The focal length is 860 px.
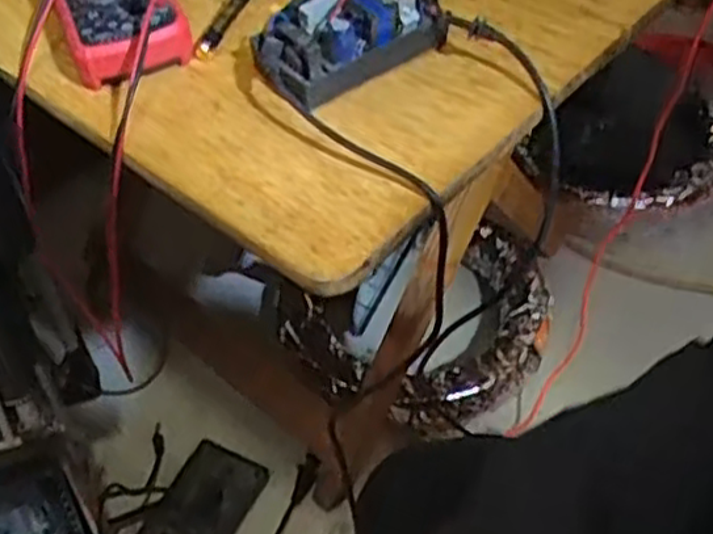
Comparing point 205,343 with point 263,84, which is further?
point 205,343

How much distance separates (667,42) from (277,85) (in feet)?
3.019

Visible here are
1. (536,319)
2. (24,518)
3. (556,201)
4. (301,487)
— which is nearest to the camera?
(24,518)

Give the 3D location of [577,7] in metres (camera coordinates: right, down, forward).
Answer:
(0.162, -0.192, 0.652)

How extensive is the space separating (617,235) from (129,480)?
71.4cm

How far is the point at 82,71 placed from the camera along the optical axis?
23.45 inches

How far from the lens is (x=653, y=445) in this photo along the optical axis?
0.364 m

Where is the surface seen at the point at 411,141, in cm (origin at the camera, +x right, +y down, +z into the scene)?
(3.6, -8.3, 57.3)

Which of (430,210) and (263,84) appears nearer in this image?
(430,210)

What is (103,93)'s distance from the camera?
0.600m

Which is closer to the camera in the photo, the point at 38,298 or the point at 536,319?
the point at 38,298

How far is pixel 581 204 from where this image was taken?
118.7cm

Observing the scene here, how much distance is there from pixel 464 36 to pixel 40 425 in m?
0.497

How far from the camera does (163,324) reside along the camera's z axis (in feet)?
3.365

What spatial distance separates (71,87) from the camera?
23.97 inches

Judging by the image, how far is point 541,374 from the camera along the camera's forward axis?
1055mm

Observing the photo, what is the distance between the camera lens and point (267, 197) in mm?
543

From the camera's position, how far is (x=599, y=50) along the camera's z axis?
0.632 metres

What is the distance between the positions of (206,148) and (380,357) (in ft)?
1.352

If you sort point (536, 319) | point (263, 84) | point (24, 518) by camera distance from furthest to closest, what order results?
point (536, 319) > point (24, 518) > point (263, 84)

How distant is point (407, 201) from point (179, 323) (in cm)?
55.0

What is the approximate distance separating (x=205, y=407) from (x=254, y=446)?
80 millimetres

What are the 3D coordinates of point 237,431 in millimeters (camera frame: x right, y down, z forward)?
(-147, 202, 1049)
